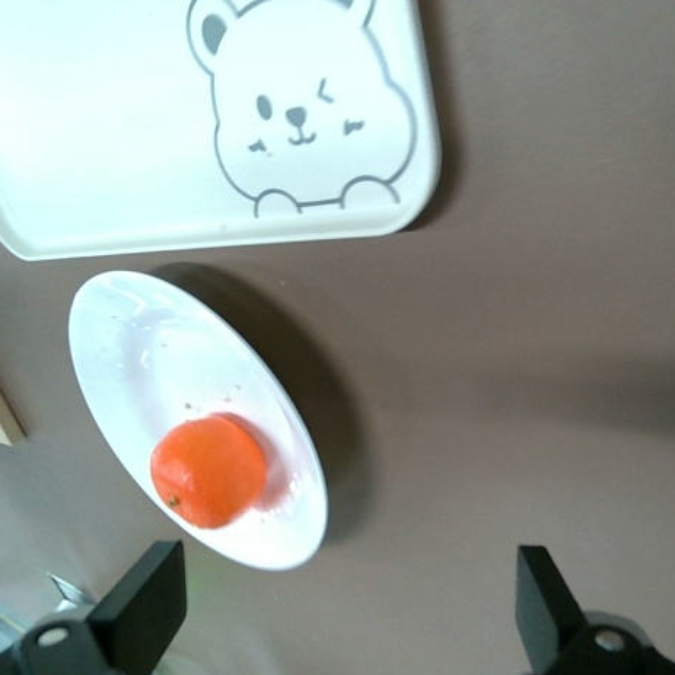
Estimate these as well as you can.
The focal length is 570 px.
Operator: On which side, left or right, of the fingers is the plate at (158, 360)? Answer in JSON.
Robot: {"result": "left"}
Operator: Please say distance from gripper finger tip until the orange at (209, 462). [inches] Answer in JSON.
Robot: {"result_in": 8.4}
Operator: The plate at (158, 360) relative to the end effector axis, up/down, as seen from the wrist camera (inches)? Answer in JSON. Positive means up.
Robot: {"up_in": 1.0}
